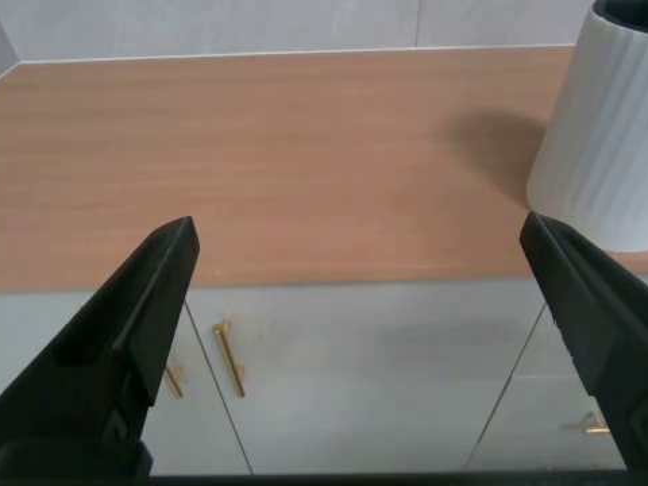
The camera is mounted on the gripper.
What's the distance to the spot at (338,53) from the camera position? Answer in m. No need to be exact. I'd say 0.81m.
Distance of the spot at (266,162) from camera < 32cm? no
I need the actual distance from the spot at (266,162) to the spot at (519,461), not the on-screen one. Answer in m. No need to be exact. 0.74m or so.
